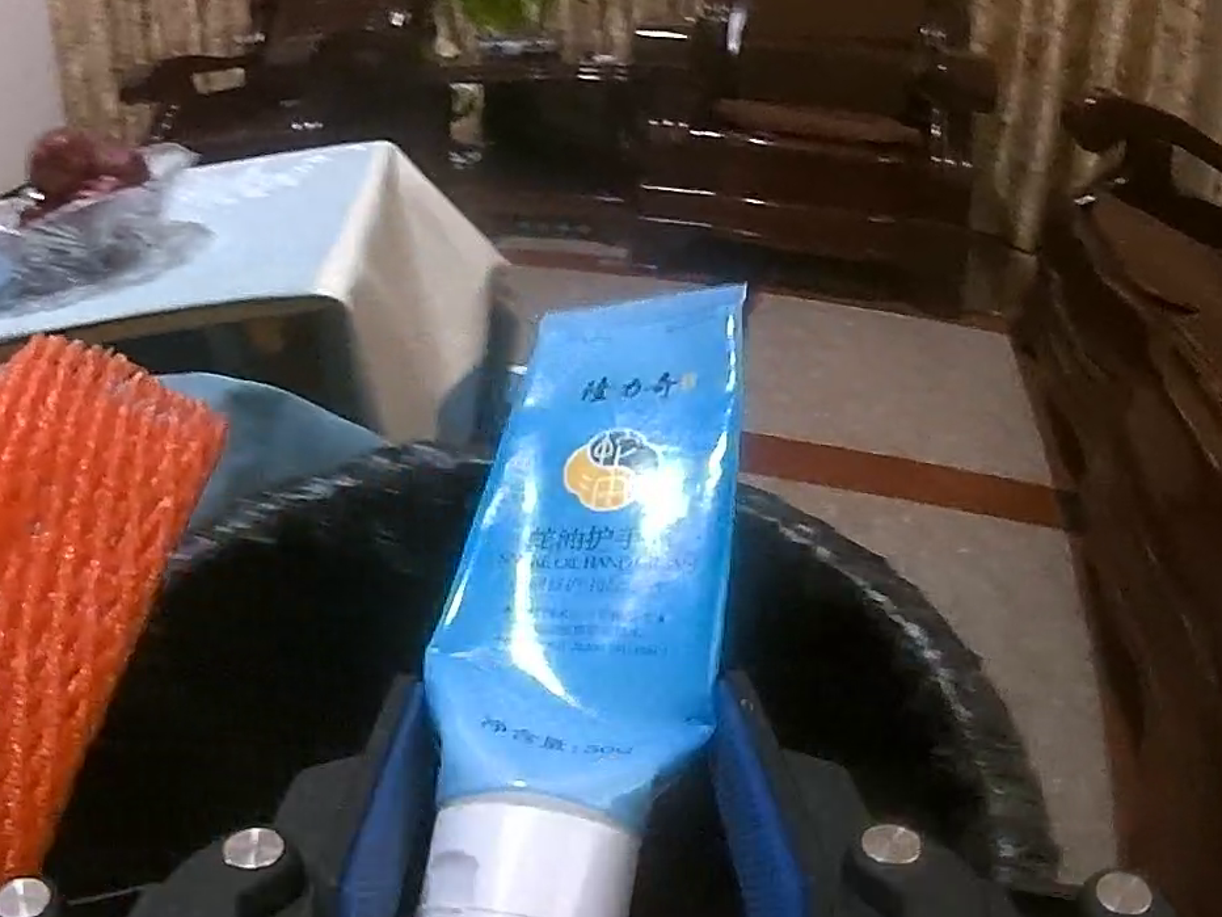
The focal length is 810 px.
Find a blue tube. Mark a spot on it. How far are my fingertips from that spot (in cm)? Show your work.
Where the fingertips would meet: at (576, 710), depth ~ 12.9 cm
Blue tube: at (572, 656), depth ~ 11.8 cm
Forward = object depth - fingertip depth = 11.8 - 12.9 = -1.1 cm
Right of the fingertips ~ -0.1 cm
Down from the fingertips ~ -1.1 cm
Distance = sqrt(forward**2 + right**2 + down**2) = sqrt((-1.1)**2 + (-0.1)**2 + (-1.1)**2) = 1.6 cm
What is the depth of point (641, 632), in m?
0.119
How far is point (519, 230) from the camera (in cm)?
217.3
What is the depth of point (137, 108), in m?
3.002
